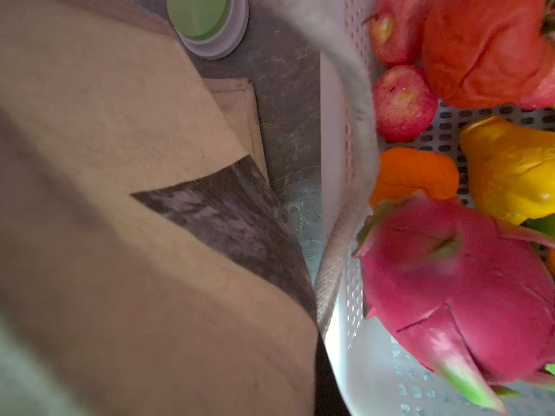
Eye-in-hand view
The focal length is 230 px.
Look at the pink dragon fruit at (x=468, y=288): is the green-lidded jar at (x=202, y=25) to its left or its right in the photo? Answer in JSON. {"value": "left"}
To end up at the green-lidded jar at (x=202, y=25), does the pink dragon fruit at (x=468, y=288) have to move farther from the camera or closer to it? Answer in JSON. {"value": "farther"}
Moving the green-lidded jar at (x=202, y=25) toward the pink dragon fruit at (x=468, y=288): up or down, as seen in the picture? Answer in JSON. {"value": "down"}
